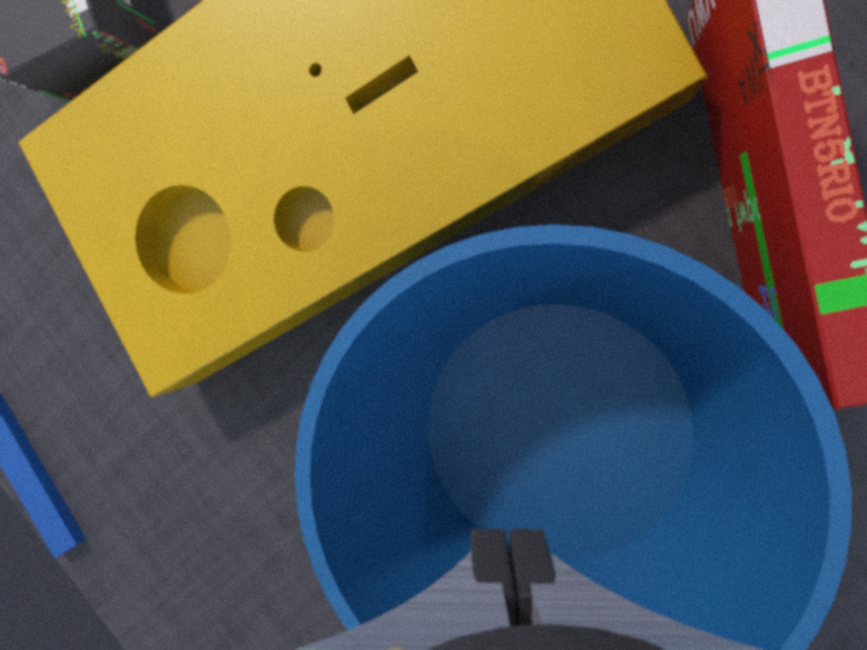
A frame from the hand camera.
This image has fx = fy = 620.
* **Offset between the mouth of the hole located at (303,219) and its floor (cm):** 1
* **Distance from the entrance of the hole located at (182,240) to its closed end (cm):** 1
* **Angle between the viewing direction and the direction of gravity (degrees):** 14
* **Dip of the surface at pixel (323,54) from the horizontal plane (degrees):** 0
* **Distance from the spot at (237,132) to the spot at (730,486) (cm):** 20
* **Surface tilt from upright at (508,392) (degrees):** 90
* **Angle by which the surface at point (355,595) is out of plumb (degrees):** 4
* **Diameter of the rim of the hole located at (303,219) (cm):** 2
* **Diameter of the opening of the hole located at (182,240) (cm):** 4
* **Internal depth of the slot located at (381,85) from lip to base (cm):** 1
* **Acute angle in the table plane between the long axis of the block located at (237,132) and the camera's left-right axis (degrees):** 29
